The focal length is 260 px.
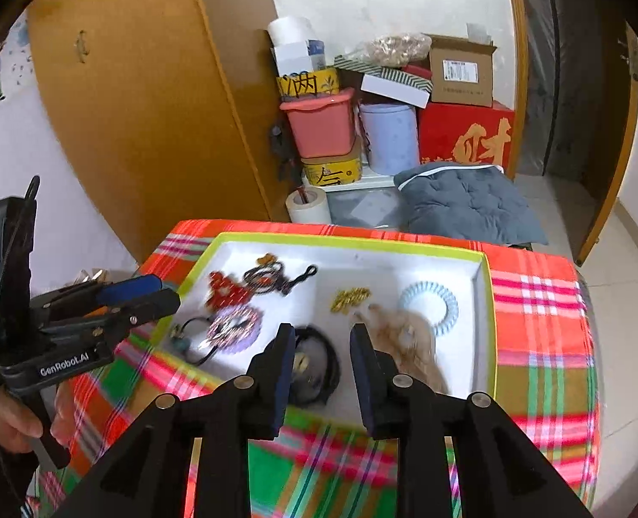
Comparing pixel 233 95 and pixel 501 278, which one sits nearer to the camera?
pixel 501 278

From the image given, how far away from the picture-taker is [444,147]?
83.4 centimetres

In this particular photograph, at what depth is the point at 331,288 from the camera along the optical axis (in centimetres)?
24.2

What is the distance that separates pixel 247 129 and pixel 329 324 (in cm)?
56.4

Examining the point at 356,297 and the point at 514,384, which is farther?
the point at 356,297

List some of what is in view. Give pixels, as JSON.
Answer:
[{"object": "pale blue spiral hair tie", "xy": [429, 307]}, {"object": "black band", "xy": [318, 364]}, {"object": "purple beaded bracelet", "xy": [233, 326]}]

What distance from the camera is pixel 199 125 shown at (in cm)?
54.8

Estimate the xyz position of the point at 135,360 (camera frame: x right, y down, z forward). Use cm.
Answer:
(-20.5, 11.2, 22.3)

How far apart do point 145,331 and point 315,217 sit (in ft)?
2.153

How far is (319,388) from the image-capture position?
0.539 ft

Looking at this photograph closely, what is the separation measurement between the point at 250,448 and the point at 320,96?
84.7cm

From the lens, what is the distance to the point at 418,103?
0.670 metres

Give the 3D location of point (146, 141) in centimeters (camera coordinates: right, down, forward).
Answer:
(-49.8, -34.5, 58.1)

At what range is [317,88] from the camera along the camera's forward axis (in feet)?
2.236

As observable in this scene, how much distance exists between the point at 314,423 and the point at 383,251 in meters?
0.157

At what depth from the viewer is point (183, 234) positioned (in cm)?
37.0

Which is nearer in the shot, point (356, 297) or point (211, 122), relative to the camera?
point (356, 297)

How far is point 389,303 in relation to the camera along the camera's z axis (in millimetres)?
219
